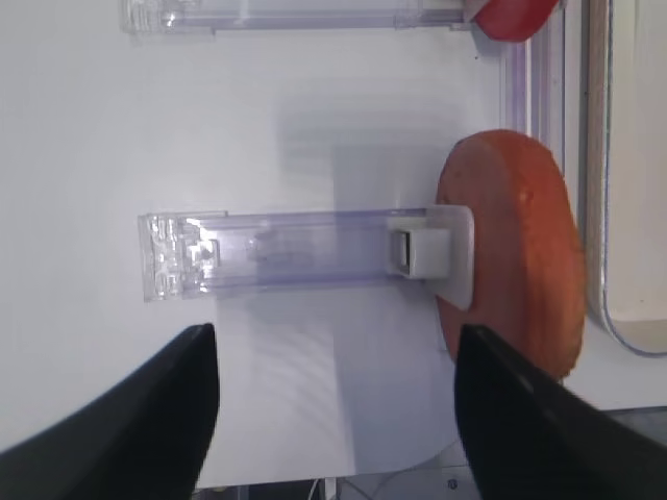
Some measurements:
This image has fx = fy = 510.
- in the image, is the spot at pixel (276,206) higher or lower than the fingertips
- Higher.
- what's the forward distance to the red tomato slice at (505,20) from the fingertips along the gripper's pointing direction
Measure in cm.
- 10.2 cm.
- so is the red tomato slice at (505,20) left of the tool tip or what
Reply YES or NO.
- NO.
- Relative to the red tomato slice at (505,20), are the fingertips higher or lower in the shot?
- Lower.
